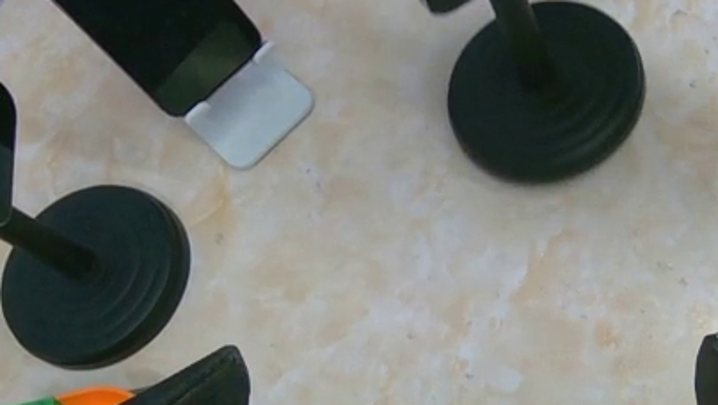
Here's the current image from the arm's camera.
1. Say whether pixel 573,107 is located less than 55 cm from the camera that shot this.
Yes
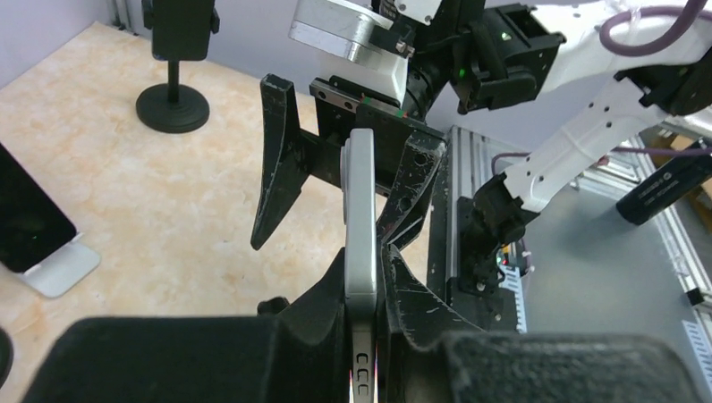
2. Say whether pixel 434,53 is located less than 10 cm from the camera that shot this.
No
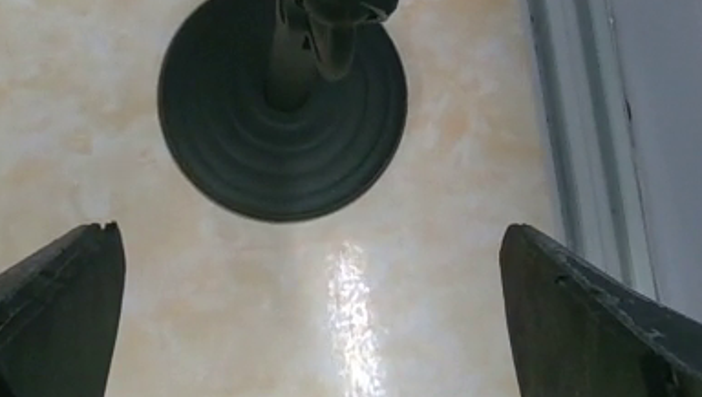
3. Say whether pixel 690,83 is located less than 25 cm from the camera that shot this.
No
